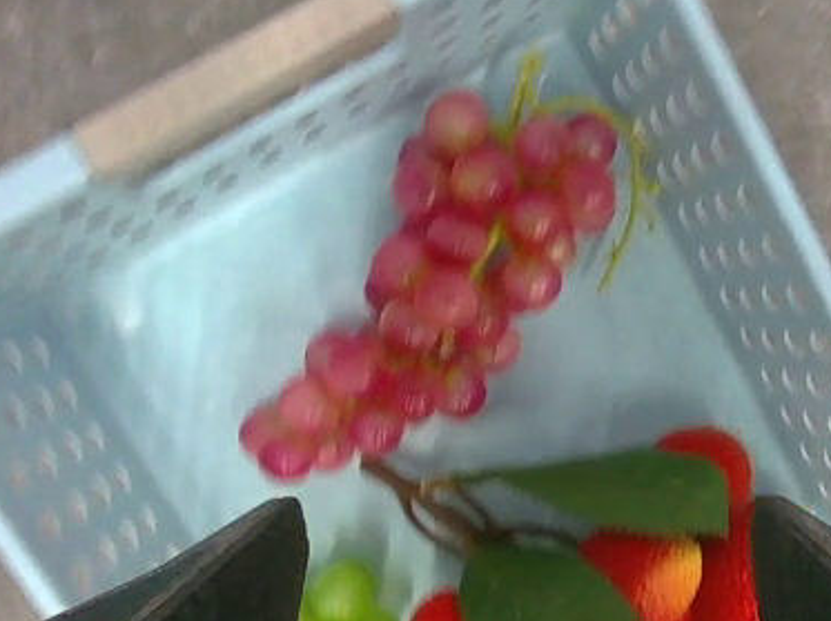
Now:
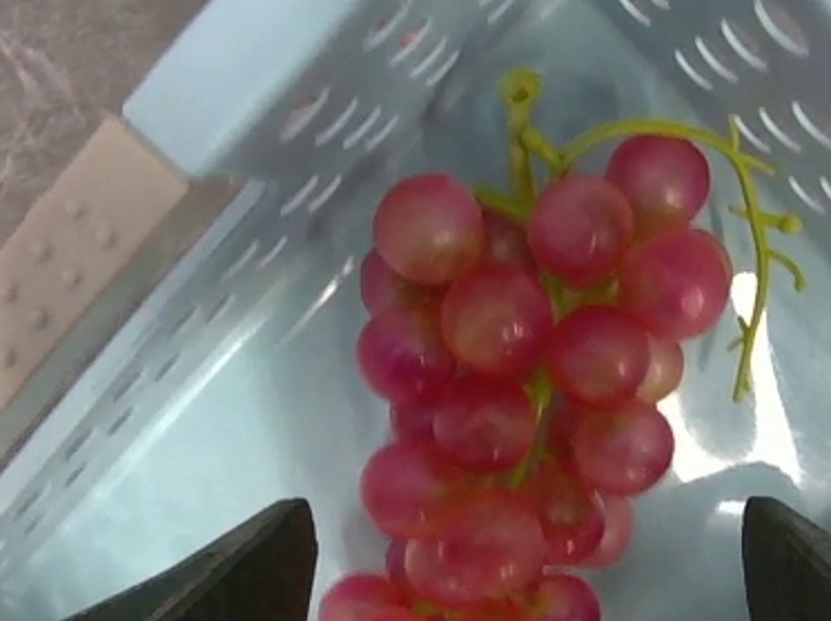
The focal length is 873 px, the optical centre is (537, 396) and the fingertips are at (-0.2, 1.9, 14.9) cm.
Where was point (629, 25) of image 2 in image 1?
[590, 62]
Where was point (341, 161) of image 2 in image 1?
[427, 67]
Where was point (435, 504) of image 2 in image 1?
[416, 276]
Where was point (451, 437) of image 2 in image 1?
[437, 238]
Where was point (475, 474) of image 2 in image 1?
[446, 264]
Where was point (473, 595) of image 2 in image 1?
[421, 342]
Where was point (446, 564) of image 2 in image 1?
[411, 317]
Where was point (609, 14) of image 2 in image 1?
[580, 54]
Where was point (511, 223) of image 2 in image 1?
[499, 142]
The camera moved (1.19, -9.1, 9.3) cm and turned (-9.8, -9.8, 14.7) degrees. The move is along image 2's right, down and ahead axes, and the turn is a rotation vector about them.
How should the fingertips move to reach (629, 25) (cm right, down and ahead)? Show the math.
Same point in image 1: (590, 62)
Lens distortion: small
Without the rotation = (590, 62) rotated by (9.8, 9.8, -14.7) degrees = (636, -153)
Shift in y = -153 - 25 = -178 px
Pixels from centre = -153 - 396 = -549 px
Depth = (focal length × move down - pixels from centre × move ahead) / shift = (873 × (-9.1) - (-549) × 9.3) / (-178) = (-7944.3 - (-5105.7)) / (-178) = -2838.6 / (-178) = 15.9 cm
Right of the camera = (x - centre x) × depth / focal length = (629 - 537) × 15.9 / 873 = 1.7 cm
Down from the camera = (y - centre y) × depth / focal length = (25 - 396) × 15.9 / 873 = -6.8 cm
Offset = (right, down, depth) - fingertips = (1.7, -6.8, 15.9) - (-0.2, 1.9, 14.9) = (1.9, -8.7, 1.0) cm
Between the fingers? no
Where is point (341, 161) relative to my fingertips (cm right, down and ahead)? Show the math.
Same point in image 1: (427, 67)
Lens distortion: small
Without the rotation = (427, 67) rotated by (9.8, 9.8, -14.7) degrees = (468, -86)
Shift in y = -86 - 161 = -247 px
Pixels from centre = -86 - 396 = -482 px
Depth = (focal length × move down - pixels from centre × move ahead) / shift = (873 × (-9.1) - (-482) × 9.3) / (-247) = (-7944.3 - (-4482.6)) / (-247) = -3461.7 / (-247) = 14.0 cm
Right of the camera = (x - centre x) × depth / focal length = (341 - 537) × 14.0 / 873 = -3.1 cm
Down from the camera = (y - centre y) × depth / focal length = (161 - 396) × 14.0 / 873 = -3.8 cm
Offset = (right, down, depth) - fingertips = (-3.1, -3.8, 14.0) - (-0.2, 1.9, 14.9) = (-2.9, -5.7, -0.9) cm
Between the fingers? no
